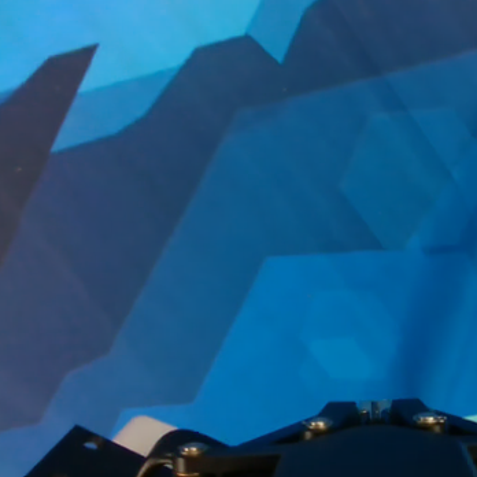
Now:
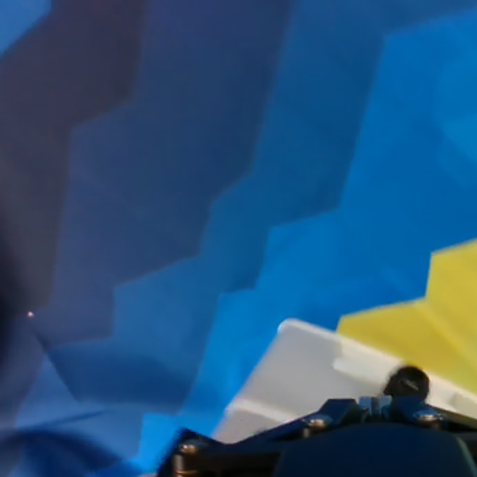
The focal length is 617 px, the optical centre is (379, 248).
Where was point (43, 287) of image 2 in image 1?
out of view
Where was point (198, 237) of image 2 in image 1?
[42, 408]
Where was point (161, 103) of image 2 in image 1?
[26, 275]
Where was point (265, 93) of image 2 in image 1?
[137, 284]
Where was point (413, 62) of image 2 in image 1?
[287, 282]
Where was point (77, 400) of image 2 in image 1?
out of view
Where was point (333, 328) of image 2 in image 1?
out of view
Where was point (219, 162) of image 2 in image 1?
[79, 340]
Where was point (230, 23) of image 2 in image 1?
[112, 216]
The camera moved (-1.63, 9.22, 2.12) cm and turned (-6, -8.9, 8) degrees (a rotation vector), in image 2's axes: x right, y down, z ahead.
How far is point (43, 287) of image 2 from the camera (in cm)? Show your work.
Match in image 1: out of view, so can't triangulate
Depth by eye: about 44.8 cm
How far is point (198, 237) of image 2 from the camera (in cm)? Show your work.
Match in image 1: (42, 408)
Lens distortion: small
Corrected for the turn = (42, 408) rotated by (6, 8.9, -8) degrees = (182, 367)
Disparity in y = 367 - 237 = 130 px
Pixels from centre = 367 - 248 = 119 px
Depth = (focal length * move down - pixels from centre * move ahead) / disparity = (617 * 9.22 - 119 * 2.12) / 130 = (5688.74 - 252.28) / 130 = 5436.46 / 130 = 41.8 cm
